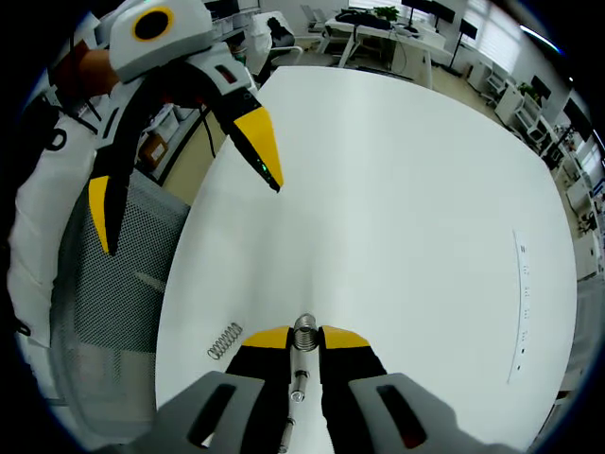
Q1. Camera-to-spring at (302, 333) range?
A1. 10.5 cm

Q2. distance camera the point at (243, 310)
A2. 20.7 cm

Q3. What's the camera depth reading for the point at (346, 255)?
A3. 22.7 cm

Q4. please estimate depth for the point at (273, 147)
A4. 10.1 cm

Q5. Work out whether the pin at (300, 381) or the point at (463, 172) is the more distant one.
A5. the point at (463, 172)

